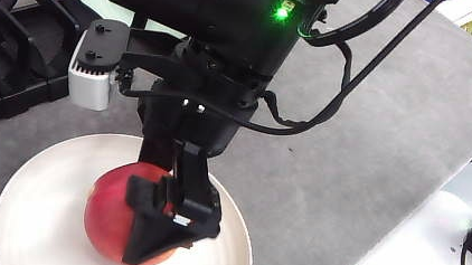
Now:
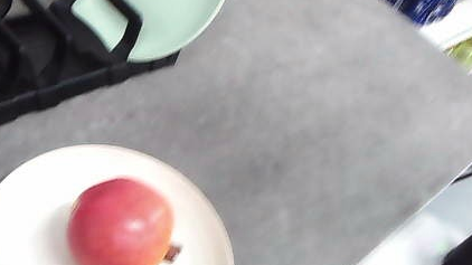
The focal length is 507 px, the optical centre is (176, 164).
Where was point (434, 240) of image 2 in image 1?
[454, 219]
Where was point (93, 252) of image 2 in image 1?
[110, 237]
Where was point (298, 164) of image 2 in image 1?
[313, 146]
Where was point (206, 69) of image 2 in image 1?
hidden
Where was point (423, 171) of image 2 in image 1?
[441, 149]
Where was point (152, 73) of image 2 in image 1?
hidden
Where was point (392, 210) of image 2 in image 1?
[410, 189]
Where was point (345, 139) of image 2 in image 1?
[360, 119]
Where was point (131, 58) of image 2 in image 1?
hidden
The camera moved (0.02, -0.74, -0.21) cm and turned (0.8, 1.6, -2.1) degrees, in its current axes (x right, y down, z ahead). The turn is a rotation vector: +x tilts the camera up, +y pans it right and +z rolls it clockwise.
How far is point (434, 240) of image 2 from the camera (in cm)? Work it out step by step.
In image 1: (454, 219)
Lens distortion: small
Corrected for the turn = (454, 219) rotated by (-0.8, -1.6, 2.1) degrees = (434, 235)
Disparity in y = 235 − 240 = -5 px, too small to triangulate
Depth by eye ≈ 56.6 cm
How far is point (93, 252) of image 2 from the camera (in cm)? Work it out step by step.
In image 1: (110, 237)
Lens distortion: small
Corrected for the turn = (110, 237) rotated by (-0.8, -1.6, 2.1) degrees = (93, 242)
Disparity in y = 242 − 252 = -10 px
Pixels from centre = 242 − 164 = 78 px
Depth = (focal length × move down − pixels from centre × move ahead) ÷ disparity = (507 × (-0.74) − 78 × (-0.21)) ÷ (-10) = (-375.18 − (-16.38)) ÷ (-10) = -358.8 ÷ (-10) = 35.9 cm
